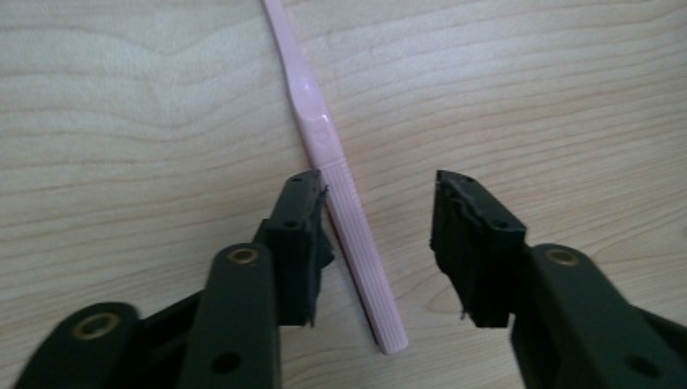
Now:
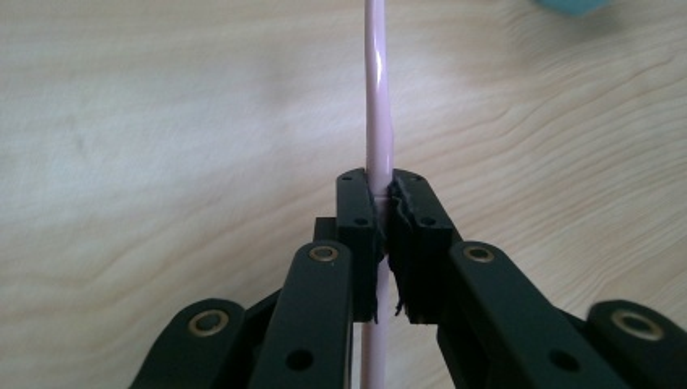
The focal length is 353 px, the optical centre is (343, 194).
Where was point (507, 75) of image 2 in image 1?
out of view
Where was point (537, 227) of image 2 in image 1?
[660, 120]
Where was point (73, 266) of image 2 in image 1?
[161, 31]
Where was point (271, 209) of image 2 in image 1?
[376, 20]
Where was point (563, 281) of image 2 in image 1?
[671, 188]
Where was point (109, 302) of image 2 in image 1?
[194, 80]
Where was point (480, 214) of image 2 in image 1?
[601, 88]
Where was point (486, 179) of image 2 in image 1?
[620, 47]
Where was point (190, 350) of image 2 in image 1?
on the gripper
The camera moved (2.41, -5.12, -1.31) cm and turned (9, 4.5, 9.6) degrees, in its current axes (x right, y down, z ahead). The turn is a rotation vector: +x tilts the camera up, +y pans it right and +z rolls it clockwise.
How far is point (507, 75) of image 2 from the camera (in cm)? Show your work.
Same point in image 1: out of view, so can't triangulate
Estimated depth ≈ 20.1 cm
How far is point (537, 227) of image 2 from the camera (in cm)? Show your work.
Same point in image 1: (660, 120)
Lens distortion: small
Corrected for the turn = (660, 120) rotated by (-9, -4.5, -9.6) degrees = (595, 134)
Parallax in y = 134 - 227 = -93 px
Pixels from centre = 134 - 194 = -60 px
Depth = (focal length * move down - pixels from centre * move ahead) / parallax = (353 * (-5.12) - (-60) * (-1.31)) / (-93) = (-1807.36 - 78.6) / (-93) = -1885.96 / (-93) = 20.3 cm
